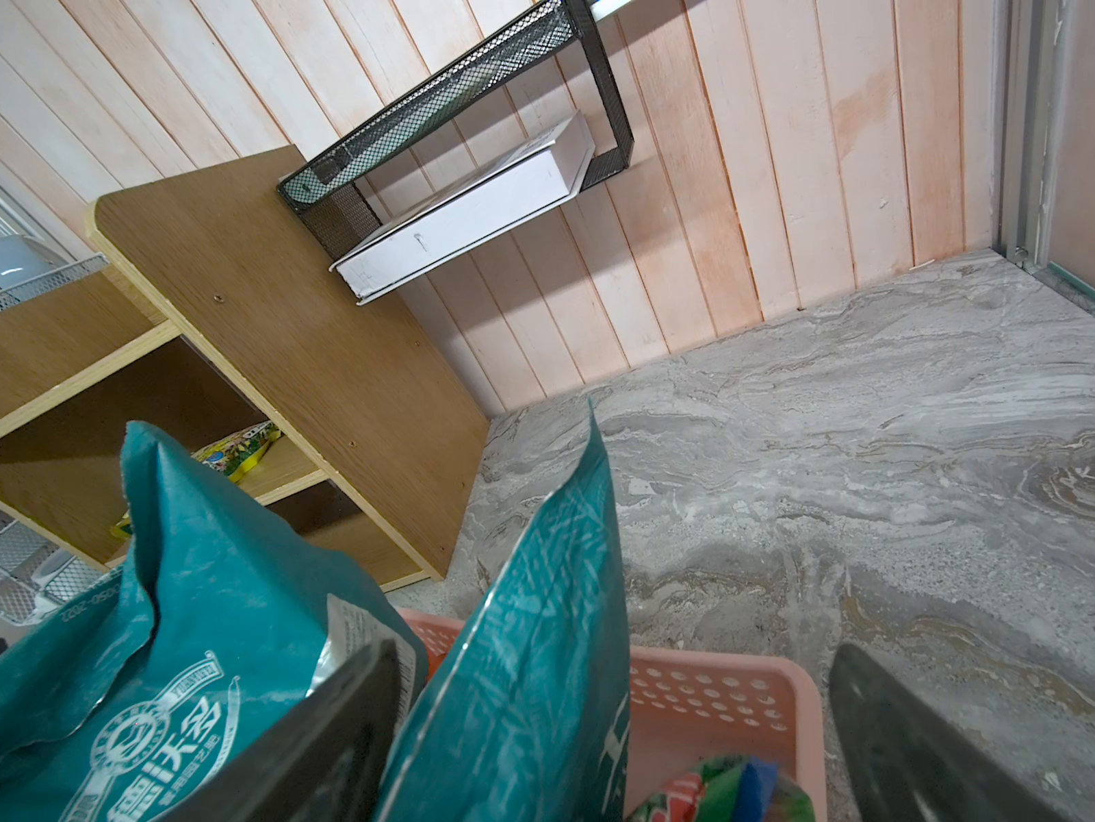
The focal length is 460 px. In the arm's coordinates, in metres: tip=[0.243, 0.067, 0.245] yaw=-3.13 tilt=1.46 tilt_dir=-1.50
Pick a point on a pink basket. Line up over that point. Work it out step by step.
Pink basket: pixel (710, 703)
Going straight down, the gripper lands at: (719, 795)
Gap right in the image ≈ -0.032 m
Gap up in the image ≈ 0.082 m
Image right, in the arm's axes = (cos(yaw), sin(yaw)) = (cos(-3.13), sin(-3.13)) = (-1.000, -0.012)
Image up, in the arm's axes = (-sin(yaw), cos(yaw)) = (0.012, -1.000)
Move = gap right × image right + gap up × image up = -0.032 × (-1.000, -0.012) + 0.082 × (0.012, -1.000) = (0.033, -0.082) m
New position = tip + move = (0.243, 0.067) + (0.033, -0.082) = (0.276, -0.015) m
Length of the move = √(0.033² + (-0.082)²) = 0.088 m
Lined up before moving (within 0.02 m)? 0.088 ≥ 0.02, so no
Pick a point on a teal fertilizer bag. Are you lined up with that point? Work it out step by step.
Teal fertilizer bag: pixel (148, 680)
Going straight down, the gripper lands at: (719, 795)
Gap right in the image ≈ -0.220 m
Gap up in the image ≈ 0.047 m
Image right, in the arm's axes = (cos(yaw), sin(yaw)) = (cos(-3.13), sin(-3.13)) = (-1.000, -0.012)
Image up, in the arm's axes = (-sin(yaw), cos(yaw)) = (0.012, -1.000)
Move = gap right × image right + gap up × image up = -0.220 × (-1.000, -0.012) + 0.047 × (0.012, -1.000) = (0.221, -0.044) m
New position = tip + move = (0.243, 0.067) + (0.221, -0.044) = (0.464, 0.023) m
Length of the move = √(0.221² + (-0.044)²) = 0.225 m
Lined up (within 0.02 m)? 0.225 ≥ 0.02, so no
